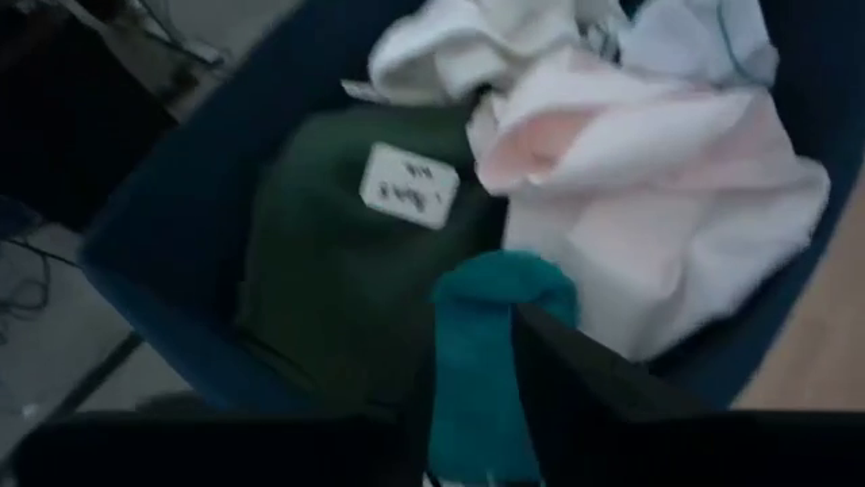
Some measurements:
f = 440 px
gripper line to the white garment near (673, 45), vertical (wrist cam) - 7.6 centimetres up
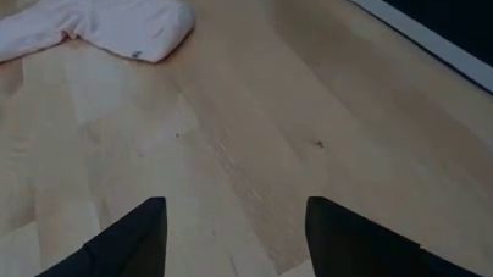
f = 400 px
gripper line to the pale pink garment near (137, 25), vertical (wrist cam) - 3.1 centimetres up
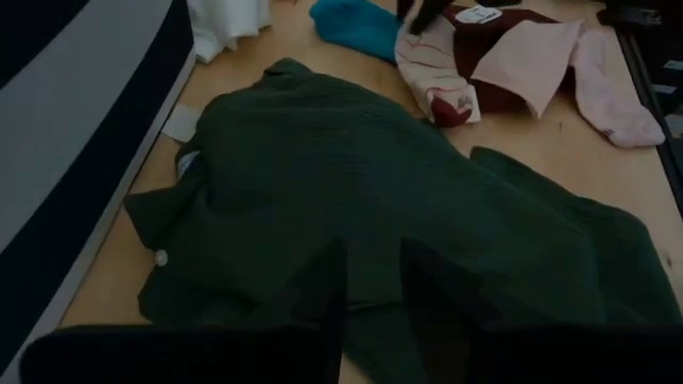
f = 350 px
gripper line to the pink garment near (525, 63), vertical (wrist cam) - 6.3 centimetres up
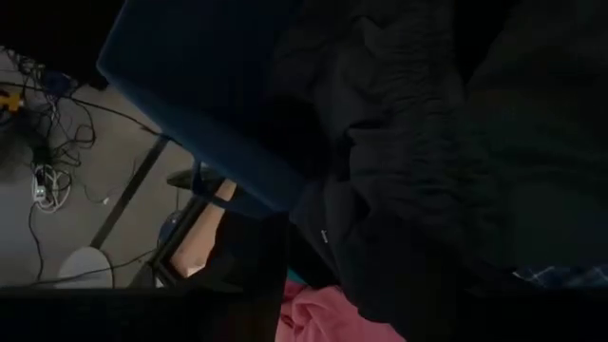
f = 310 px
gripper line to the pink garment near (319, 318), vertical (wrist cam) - 19.6 centimetres down
